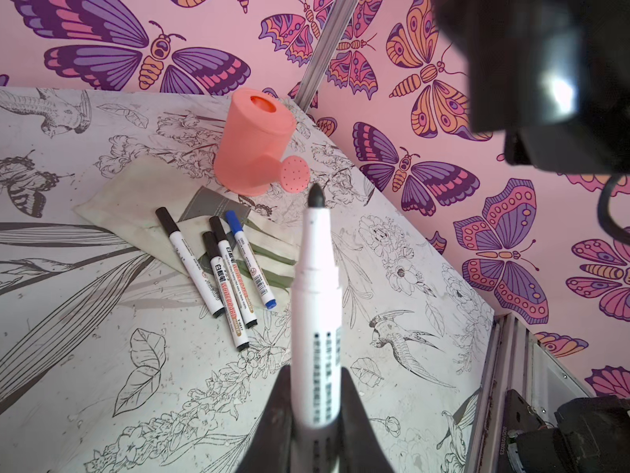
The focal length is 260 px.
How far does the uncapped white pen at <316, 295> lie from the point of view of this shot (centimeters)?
The camera is 6 cm from the uncapped white pen at <316, 295>.
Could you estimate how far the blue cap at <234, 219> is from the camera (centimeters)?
The depth is 36 cm.
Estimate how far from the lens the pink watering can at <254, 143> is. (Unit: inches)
Approximately 14 in.
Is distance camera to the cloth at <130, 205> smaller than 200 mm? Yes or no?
No.
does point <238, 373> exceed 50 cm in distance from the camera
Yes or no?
No.
